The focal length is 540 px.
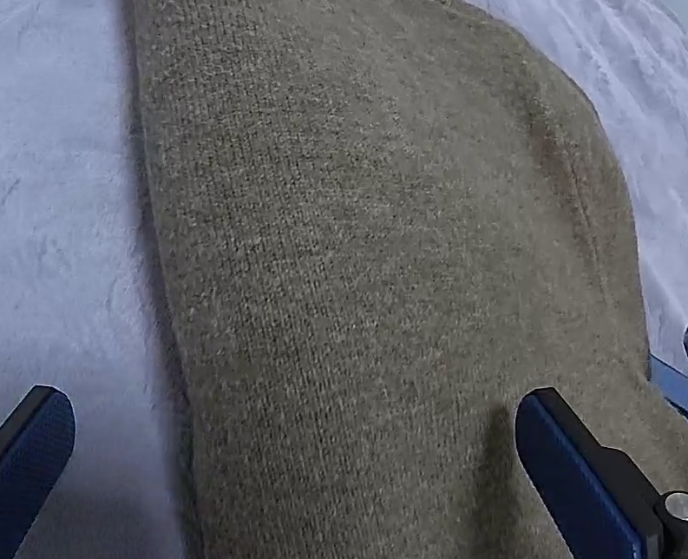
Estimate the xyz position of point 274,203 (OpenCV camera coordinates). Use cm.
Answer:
(-1.4, -1.5, 10.6)

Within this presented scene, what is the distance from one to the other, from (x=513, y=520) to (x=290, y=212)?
0.285 ft

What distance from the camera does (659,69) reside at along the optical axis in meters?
0.367

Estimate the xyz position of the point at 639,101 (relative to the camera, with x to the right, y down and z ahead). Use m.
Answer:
(0.220, -0.124, 0.335)

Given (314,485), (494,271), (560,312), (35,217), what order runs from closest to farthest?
(314,485), (35,217), (494,271), (560,312)

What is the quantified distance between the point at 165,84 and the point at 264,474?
8.7 cm

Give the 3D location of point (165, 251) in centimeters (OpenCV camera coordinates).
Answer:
(-3.9, -0.6, 11.2)

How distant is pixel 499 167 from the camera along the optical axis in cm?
16.3

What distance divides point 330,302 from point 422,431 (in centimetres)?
3.3

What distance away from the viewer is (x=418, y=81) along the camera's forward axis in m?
0.151

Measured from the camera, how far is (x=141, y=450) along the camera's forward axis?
11.6cm

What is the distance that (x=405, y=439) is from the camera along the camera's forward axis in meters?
0.105

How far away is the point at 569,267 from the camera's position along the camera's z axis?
0.571 ft

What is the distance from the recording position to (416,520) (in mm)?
101

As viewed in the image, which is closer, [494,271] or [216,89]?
[216,89]

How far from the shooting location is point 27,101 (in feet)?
0.388

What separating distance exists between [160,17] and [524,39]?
0.513 ft

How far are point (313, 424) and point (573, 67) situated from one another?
0.283 m

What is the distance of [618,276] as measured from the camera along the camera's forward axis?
0.201 meters

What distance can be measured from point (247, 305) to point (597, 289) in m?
0.141

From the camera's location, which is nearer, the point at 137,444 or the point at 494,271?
the point at 137,444

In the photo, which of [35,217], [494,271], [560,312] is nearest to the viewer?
[35,217]

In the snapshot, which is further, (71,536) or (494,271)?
(494,271)
